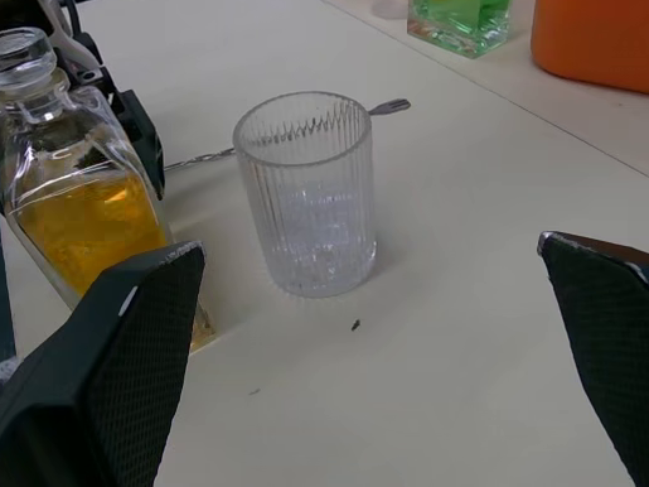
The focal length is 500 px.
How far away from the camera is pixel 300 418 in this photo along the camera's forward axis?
23.2 cm

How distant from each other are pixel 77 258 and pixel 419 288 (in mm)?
172

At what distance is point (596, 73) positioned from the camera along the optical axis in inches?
15.53

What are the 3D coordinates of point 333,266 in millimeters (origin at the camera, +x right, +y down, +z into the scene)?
(5, 12, 265)

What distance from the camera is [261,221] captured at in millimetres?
258

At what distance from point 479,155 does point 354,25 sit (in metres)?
0.265

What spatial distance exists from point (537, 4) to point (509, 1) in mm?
59

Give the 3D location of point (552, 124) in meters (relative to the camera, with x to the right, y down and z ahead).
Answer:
(0.176, -0.092, 0.377)

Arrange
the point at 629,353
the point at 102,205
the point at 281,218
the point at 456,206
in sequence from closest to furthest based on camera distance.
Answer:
1. the point at 629,353
2. the point at 102,205
3. the point at 281,218
4. the point at 456,206

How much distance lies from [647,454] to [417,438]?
15.6 cm

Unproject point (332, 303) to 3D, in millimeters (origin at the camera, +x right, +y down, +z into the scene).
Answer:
(4, 33, 277)

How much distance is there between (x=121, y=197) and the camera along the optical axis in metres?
0.192

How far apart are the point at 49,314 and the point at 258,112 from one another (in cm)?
16.8

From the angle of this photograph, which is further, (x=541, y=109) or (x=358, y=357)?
(x=541, y=109)

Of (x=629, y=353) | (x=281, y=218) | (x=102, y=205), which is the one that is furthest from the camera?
(x=281, y=218)

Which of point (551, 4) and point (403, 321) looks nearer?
point (403, 321)

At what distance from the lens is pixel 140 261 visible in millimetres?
84

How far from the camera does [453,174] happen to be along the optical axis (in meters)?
0.343

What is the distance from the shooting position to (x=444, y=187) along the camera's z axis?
13.12 inches

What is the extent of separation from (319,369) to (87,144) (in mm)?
146

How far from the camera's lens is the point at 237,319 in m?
0.274

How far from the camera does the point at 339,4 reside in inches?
22.95

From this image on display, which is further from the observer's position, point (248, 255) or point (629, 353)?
point (248, 255)
